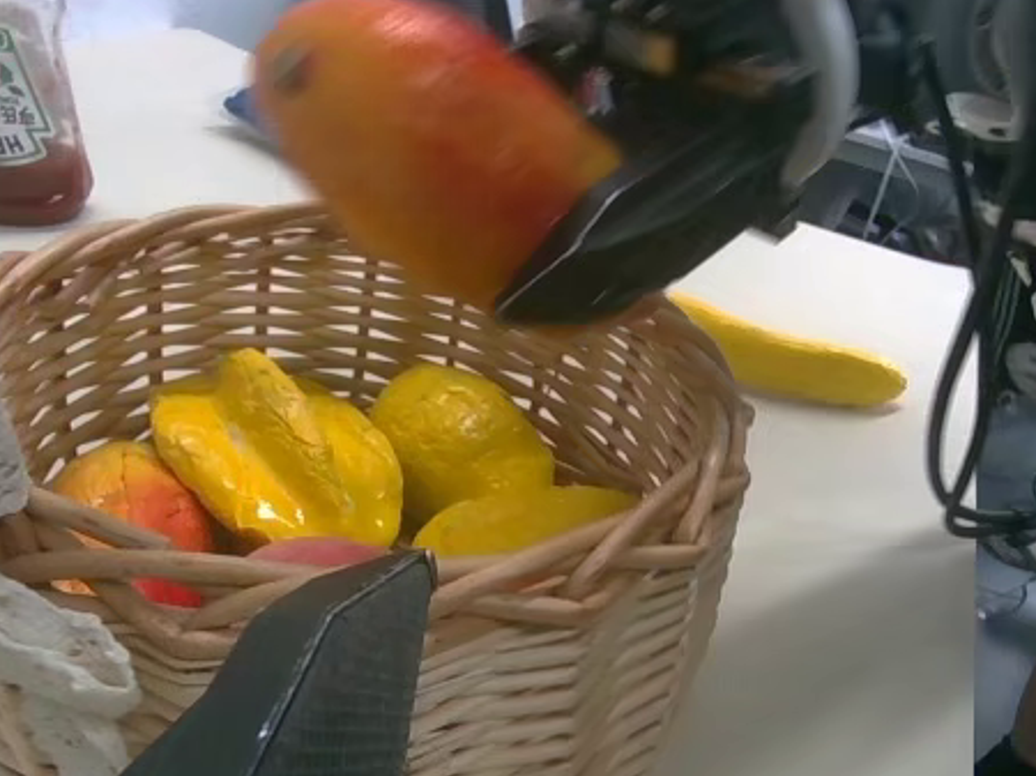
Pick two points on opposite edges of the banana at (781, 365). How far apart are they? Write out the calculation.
Actual size ≈ 3.4 cm
Endpoints: (771, 398), (791, 334)
Size in the image = √((791 − 771)² + (398 − 334)²) = 67 px
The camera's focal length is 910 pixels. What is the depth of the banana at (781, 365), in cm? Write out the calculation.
Depth = focal length × actual size / size in the image = 910 × 3.4 / 67 = 46.2 cm
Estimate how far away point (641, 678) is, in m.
0.207
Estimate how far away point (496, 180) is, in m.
0.175
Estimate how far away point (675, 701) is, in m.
0.238
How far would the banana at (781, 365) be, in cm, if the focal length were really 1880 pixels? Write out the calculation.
Depth = focal length × actual size / size in the image = 1880 × 3.4 / 67 = 95.4 cm
